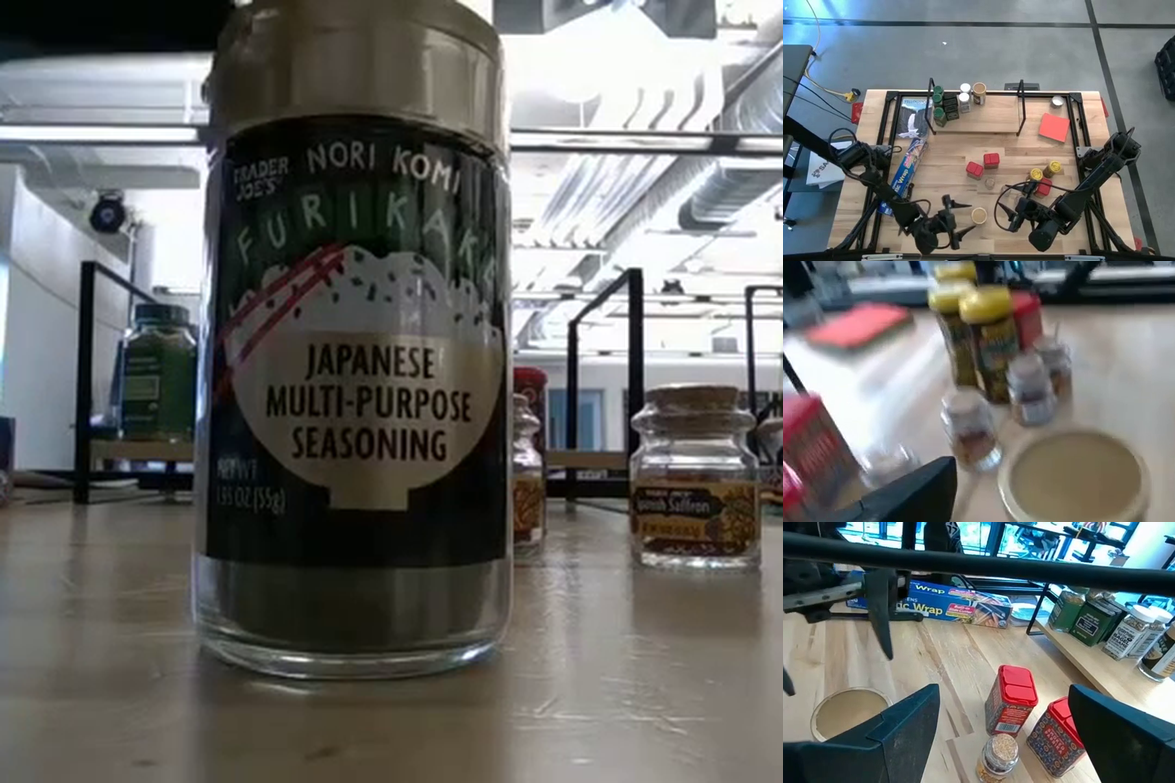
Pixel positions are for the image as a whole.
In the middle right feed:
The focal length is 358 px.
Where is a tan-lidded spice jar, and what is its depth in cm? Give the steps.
Pixel: (1075, 489)
Opposite edges: (1008, 517), (1144, 517)
Span in the image = 1144 - 1008 = 136 px
True span ≈ 4.9 cm
Depth = focal length * true span / span in the image = 358 * 4.9 / 136 = 12.9 cm
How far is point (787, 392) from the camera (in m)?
0.444
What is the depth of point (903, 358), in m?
0.490
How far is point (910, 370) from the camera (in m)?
0.461
